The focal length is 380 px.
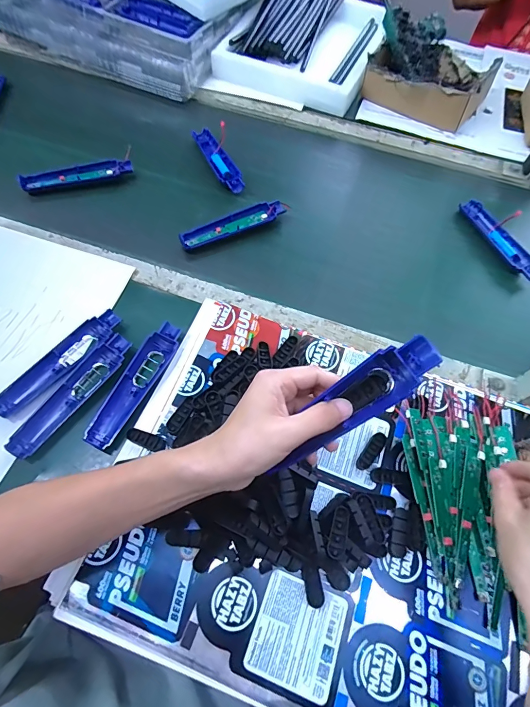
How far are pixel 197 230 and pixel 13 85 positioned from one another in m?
0.542

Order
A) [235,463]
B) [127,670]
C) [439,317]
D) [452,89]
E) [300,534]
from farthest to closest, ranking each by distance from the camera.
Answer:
1. [452,89]
2. [439,317]
3. [127,670]
4. [300,534]
5. [235,463]

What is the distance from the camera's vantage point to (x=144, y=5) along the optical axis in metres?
0.761

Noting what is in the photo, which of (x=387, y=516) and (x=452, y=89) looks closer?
(x=387, y=516)

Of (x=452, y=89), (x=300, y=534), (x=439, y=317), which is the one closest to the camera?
(x=300, y=534)

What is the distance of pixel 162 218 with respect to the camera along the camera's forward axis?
722mm

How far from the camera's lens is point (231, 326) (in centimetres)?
49.6

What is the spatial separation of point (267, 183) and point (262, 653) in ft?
2.116

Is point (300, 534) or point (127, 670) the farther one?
point (127, 670)

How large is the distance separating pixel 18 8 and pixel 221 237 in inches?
28.30

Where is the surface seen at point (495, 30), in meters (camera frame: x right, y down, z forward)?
(0.564, -0.791, 0.922)

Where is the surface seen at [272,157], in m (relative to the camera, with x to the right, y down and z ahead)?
(0.013, -0.364, 0.698)

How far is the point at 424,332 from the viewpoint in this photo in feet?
1.887

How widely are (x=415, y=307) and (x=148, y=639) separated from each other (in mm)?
529

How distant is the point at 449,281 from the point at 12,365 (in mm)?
632

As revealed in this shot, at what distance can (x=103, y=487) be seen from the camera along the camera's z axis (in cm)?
30.5

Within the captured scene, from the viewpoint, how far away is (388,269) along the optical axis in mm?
580

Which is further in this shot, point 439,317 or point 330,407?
point 439,317

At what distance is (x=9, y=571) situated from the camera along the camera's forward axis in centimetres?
30.1

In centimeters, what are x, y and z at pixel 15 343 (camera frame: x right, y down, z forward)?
(-32.1, -1.3, 48.4)

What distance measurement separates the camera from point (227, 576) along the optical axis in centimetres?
37.2

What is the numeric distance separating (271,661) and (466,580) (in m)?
0.207

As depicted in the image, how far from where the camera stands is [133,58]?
73.3 cm
